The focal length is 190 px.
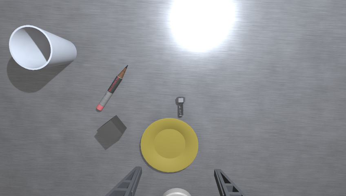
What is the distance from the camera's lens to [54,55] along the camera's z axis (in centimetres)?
35.0

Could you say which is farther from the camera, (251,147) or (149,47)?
(251,147)

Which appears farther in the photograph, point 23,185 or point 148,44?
point 23,185

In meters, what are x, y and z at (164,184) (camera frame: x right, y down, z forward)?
(-0.023, 0.233, 0.502)

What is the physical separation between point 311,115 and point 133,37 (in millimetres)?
476

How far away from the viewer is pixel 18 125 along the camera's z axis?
1.568 ft

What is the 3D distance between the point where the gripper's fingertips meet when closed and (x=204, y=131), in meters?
0.301

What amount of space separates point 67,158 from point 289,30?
2.084 feet

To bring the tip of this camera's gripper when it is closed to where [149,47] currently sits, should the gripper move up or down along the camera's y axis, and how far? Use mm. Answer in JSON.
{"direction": "up", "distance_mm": 191}

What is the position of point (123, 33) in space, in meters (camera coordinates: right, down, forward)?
(-0.116, -0.151, 0.433)

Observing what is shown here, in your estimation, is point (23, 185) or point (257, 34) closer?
point (257, 34)

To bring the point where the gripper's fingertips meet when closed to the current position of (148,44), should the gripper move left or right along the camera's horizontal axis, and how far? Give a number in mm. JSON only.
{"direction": "left", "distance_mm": 64}

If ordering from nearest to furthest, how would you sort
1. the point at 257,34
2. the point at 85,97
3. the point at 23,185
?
the point at 257,34 → the point at 85,97 → the point at 23,185

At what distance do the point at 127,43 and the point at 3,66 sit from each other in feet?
1.010

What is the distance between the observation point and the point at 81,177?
0.502m

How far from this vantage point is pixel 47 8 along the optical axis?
42.6 cm

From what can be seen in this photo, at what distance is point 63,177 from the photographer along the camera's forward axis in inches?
19.79

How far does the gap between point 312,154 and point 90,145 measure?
1.896 ft

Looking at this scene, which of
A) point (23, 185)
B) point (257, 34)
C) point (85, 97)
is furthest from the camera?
point (23, 185)

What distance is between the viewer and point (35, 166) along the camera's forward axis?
49.8 cm

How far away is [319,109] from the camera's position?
46.0cm

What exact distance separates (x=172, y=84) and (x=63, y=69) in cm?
26.5

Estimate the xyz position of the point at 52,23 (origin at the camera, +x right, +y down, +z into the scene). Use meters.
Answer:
(-0.279, -0.173, 0.432)

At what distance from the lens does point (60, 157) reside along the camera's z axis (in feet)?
1.616

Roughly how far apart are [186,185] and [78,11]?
508 millimetres

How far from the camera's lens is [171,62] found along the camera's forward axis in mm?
444

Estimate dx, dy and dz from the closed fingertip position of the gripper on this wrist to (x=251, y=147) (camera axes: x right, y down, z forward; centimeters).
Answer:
(19.7, 5.6, 29.7)
